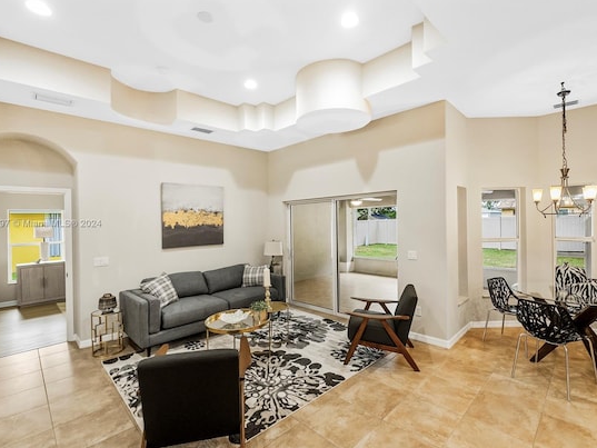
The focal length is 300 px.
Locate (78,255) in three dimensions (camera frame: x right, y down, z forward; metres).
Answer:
(-2.97, 0.42, 4.29)

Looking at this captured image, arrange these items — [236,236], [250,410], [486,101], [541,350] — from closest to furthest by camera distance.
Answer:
[250,410], [541,350], [486,101], [236,236]

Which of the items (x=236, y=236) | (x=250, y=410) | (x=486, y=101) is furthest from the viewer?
(x=236, y=236)

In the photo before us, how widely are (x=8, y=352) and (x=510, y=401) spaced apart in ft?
18.8

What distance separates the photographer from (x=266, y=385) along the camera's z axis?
9.79 feet

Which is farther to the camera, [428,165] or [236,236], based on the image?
[236,236]

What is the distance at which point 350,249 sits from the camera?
5132 mm

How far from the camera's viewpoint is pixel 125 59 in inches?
137

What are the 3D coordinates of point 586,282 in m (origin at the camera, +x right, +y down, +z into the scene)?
(3.69, 0.75, 3.68)

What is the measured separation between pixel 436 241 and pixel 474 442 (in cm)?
220

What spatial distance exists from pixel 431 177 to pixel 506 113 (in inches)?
66.1

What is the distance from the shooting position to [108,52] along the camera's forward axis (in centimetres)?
335

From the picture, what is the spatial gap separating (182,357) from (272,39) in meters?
2.90

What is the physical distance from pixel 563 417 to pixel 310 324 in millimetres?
3100

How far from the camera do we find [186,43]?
3.12m

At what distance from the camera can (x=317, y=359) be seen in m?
3.50

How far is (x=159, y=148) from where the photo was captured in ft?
16.2

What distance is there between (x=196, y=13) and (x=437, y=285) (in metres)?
3.90

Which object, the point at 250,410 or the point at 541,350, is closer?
the point at 250,410

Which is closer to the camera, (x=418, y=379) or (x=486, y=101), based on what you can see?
(x=418, y=379)

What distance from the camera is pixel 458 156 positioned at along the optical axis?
4.06 m

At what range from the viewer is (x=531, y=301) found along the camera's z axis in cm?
282

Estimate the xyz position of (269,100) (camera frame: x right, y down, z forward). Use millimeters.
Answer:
(-418, -1858, 4598)
